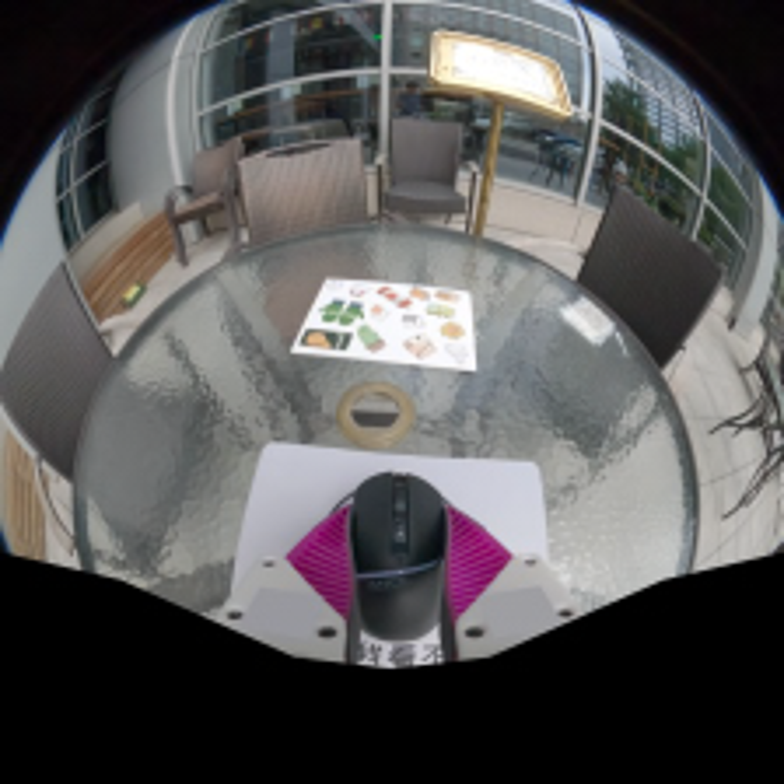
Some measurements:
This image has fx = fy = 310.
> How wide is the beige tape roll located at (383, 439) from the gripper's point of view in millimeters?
I'd say 76 mm.
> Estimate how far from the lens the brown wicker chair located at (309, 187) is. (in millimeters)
It's about 973 mm away.
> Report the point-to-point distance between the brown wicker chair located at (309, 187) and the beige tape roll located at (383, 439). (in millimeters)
roughly 1133 mm
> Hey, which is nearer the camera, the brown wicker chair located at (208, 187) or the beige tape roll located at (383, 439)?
The beige tape roll, by the look of it.
